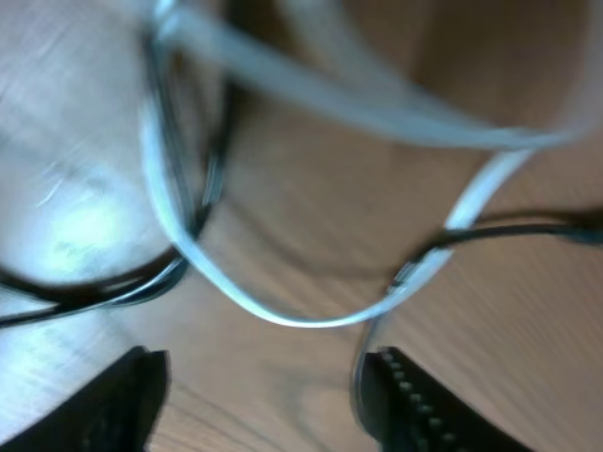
camera to the spot at [250, 362] distance pls
A: 19.1 centimetres B: 27.1 centimetres
A
camera to the spot at [406, 263] distance pls
A: 17.4 centimetres B: 9.3 centimetres C: 5.0 centimetres D: 2.7 centimetres
A
camera to the spot at [434, 101] distance pls
A: 13.7 centimetres B: 7.3 centimetres C: 25.7 centimetres
A
camera to the spot at [121, 428] distance pls
A: 12.3 centimetres B: 7.4 centimetres
B
camera to the spot at [421, 138] distance pls
A: 14.4 centimetres B: 25.0 centimetres
A
camera to the spot at [45, 19] distance pls
A: 10.2 centimetres B: 7.0 centimetres C: 4.8 centimetres D: 3.3 centimetres
A
How far does the camera sit from the spot at [121, 377]?
A: 23.3 centimetres B: 7.3 centimetres C: 13.1 centimetres
B
